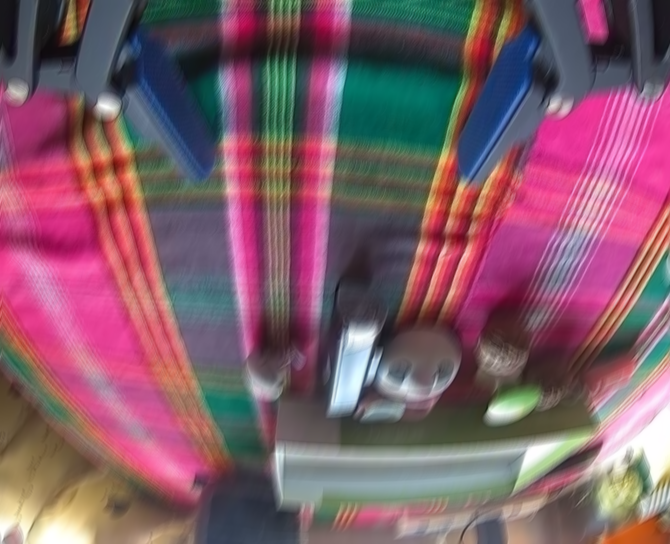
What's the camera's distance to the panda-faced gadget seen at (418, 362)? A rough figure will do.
167 millimetres
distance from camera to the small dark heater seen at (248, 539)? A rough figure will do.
275 millimetres
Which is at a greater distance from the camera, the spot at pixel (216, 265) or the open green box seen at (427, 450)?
the open green box seen at (427, 450)
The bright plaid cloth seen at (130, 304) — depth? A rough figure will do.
164 millimetres
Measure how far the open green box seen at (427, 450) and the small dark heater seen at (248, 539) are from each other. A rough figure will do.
229 millimetres
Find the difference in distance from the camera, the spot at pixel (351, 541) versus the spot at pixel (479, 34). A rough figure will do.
426 millimetres
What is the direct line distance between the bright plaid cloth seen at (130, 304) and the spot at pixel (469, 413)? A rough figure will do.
214 millimetres
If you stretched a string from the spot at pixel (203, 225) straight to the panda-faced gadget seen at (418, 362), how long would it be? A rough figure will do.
116 millimetres
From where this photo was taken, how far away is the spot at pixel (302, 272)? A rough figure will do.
151 millimetres
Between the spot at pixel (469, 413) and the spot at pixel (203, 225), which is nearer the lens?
the spot at pixel (203, 225)
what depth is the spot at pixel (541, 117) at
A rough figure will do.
71 millimetres
